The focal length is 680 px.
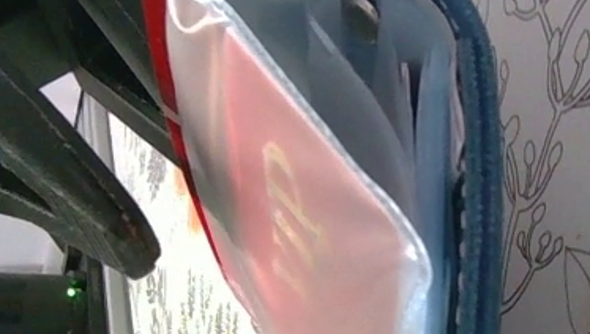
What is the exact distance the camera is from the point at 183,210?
33.7cm

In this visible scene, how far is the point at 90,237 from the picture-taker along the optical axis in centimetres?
10.2

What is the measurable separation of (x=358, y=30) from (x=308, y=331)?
4.3cm

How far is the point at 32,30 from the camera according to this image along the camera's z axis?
156mm

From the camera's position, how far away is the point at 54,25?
0.155m

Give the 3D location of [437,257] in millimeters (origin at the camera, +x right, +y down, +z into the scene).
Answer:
(16, 10, 76)

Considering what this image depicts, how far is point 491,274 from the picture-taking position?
2.94 inches

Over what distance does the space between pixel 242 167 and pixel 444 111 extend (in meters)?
0.028

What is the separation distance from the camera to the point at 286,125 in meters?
0.081

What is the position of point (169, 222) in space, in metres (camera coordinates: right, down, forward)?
(-0.062, 0.029, 0.361)

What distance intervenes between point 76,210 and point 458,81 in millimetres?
54

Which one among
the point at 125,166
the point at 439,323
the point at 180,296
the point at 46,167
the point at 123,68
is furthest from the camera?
the point at 125,166

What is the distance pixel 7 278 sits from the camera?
482 mm

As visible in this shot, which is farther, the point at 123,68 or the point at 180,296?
the point at 180,296

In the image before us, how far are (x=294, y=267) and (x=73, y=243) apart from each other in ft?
0.123

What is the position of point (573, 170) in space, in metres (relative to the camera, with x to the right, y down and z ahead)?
(0.047, 0.000, 0.109)

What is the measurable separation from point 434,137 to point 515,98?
0.053 meters

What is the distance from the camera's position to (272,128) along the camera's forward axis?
84mm

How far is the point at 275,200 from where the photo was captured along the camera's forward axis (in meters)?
0.090

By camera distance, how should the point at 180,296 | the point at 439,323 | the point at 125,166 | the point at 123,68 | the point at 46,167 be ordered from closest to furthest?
1. the point at 439,323
2. the point at 46,167
3. the point at 123,68
4. the point at 180,296
5. the point at 125,166

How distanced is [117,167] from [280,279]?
438 mm

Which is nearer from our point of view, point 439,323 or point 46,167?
point 439,323

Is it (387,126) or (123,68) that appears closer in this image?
(387,126)
